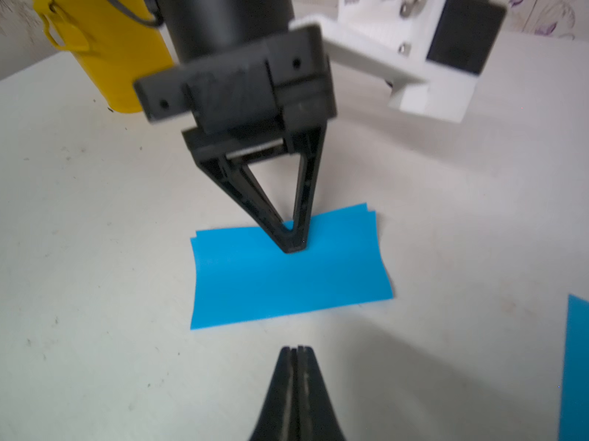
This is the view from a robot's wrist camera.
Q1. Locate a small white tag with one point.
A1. I can't tell, because I don't see any small white tag.

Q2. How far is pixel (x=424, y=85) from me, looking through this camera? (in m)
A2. The depth is 0.121 metres.

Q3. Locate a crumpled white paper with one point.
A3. I don't see any crumpled white paper in this image.

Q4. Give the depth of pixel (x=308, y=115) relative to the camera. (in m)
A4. About 0.096 metres from the camera.

